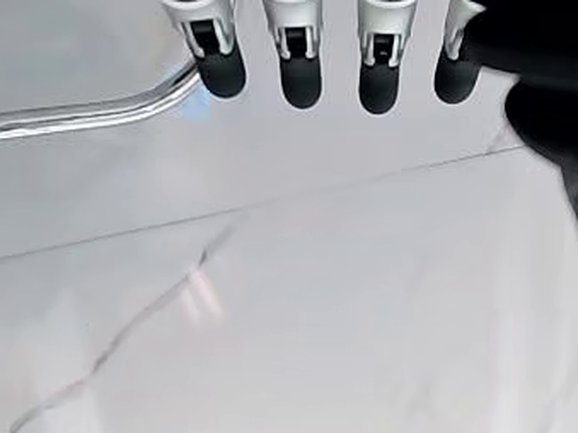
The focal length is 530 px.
More than 2 metres between the camera and the surface at 428,370? Answer: Nope
what is distance of the surface at 283,149 to the camera
Report lengths in metres. Answer: 0.597 metres
Range to the surface at 115,288, in metres? Answer: 0.580 metres
Distance of the surface at 164,432 from the lens, in metres? Answer: 0.656 metres
